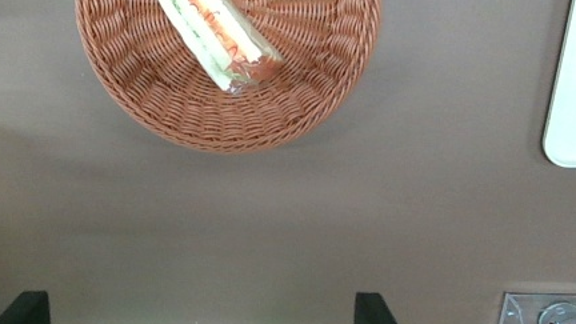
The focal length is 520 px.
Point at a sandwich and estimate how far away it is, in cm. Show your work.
Position in the image: (215, 28)
Opposite edges: (189, 48), (234, 6)
Size in the image = √((234 − 189)² + (48 − 6)²) = 62 px
True size ≈ 5.5 cm
Distance = focal length × true size ÷ size in the image = 520 × 5.5 ÷ 62 = 46.1 cm
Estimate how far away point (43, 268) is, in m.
0.66
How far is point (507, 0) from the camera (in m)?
0.54
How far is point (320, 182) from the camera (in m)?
0.61
